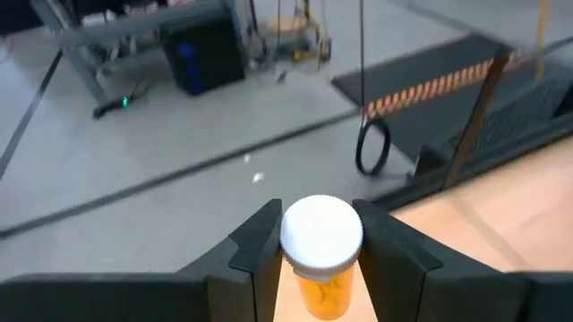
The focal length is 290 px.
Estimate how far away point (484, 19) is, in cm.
253.9
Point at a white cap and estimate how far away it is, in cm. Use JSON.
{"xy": [320, 226], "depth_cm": 8.7}
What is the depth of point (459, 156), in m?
0.22
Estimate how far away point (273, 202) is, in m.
0.10
